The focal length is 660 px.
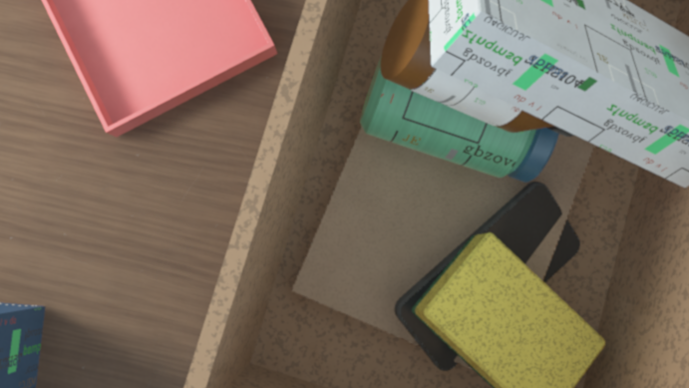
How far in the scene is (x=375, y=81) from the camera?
16.57 inches

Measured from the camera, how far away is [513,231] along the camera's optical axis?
466mm

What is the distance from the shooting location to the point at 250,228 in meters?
0.334

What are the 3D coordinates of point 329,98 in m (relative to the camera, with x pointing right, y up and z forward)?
(-0.011, 0.073, 0.498)

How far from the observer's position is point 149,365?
0.496 meters

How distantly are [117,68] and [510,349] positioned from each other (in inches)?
14.13

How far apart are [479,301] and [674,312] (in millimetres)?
112

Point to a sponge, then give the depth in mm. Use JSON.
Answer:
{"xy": [510, 327], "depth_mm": 425}

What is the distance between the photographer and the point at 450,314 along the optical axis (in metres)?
0.418

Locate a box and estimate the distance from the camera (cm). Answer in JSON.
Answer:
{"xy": [575, 55], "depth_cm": 30.6}

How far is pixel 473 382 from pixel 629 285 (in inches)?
5.13

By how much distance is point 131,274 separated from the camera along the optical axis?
0.503 m

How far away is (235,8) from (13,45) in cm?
18.2

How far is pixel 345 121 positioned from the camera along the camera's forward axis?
1.666 ft

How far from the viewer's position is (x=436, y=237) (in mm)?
478

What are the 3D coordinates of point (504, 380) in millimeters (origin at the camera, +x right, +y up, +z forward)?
(101, -118, 420)
